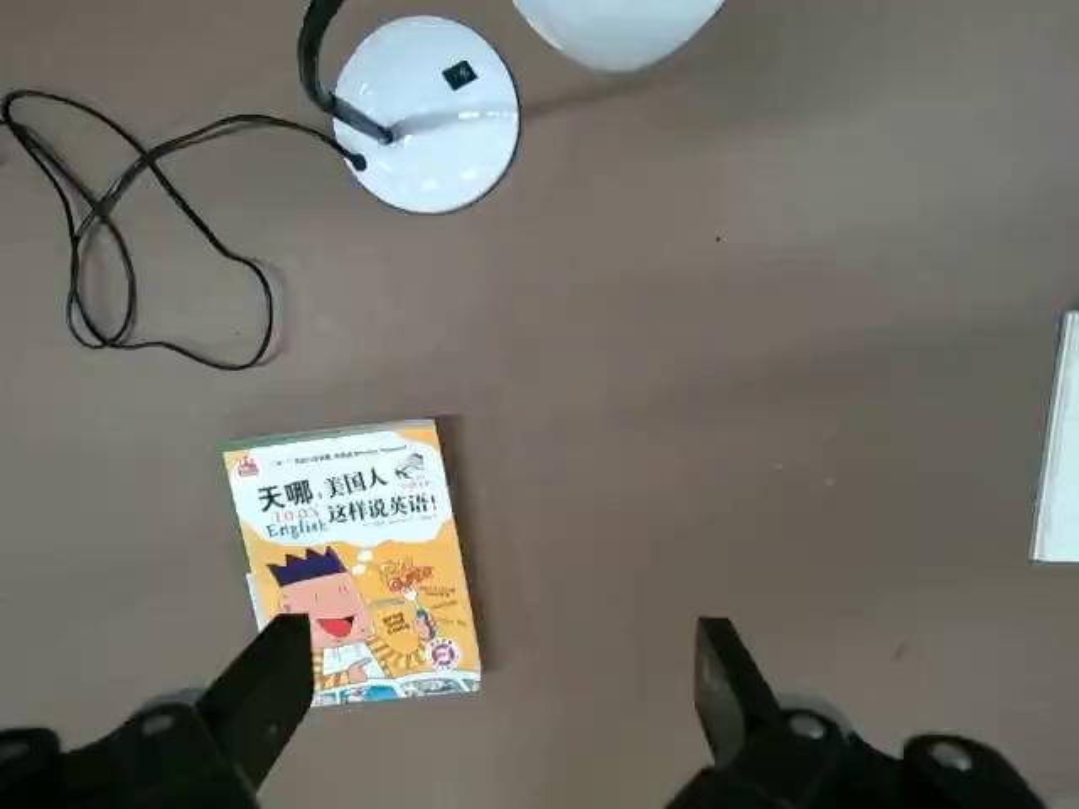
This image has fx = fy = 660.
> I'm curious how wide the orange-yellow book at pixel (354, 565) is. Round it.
I'd estimate 0.18 meters.
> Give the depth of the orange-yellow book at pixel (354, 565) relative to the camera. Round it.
I'd estimate 0.54 meters.
